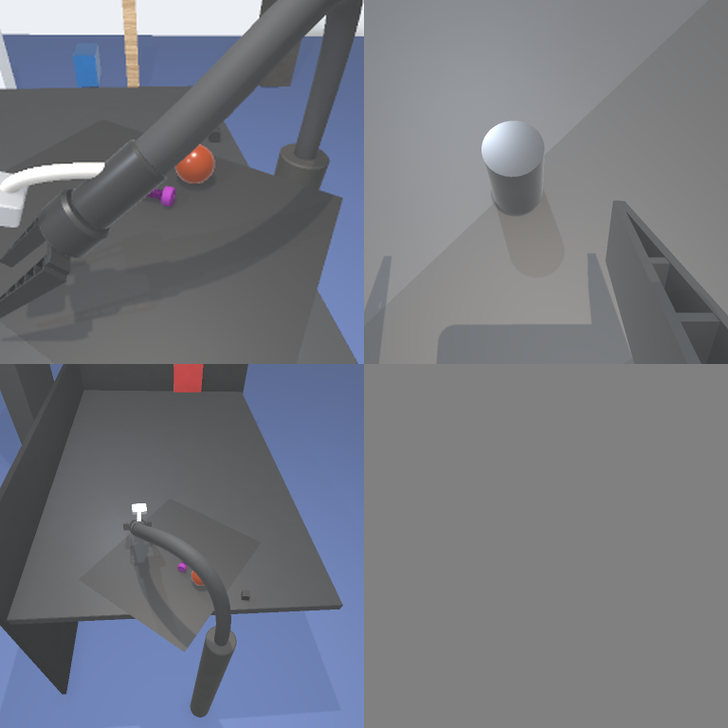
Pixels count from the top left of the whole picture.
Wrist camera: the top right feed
> From where this photo was taken, how far away is the cap at pixel column 515, row 165, in centimeters? Number only.
10.6
> Measure the point at column 725, row 207 to the point at column 694, row 236, straight line. Give it in centimeters. Number only.
1.5
> Distance from the point at column 402, row 74 to the cap at pixel column 515, row 165, in centimeters? Number only.
7.8
> So how far away from us is the point at column 402, row 74 in this picture, in centimeters? Number only.
15.5
> quick q: the point at column 544, row 230 farther from cam than the point at column 630, row 13?
no
> How far into the scene is the point at column 547, row 123, counting from the camera, in centimeters? Number only.
14.7
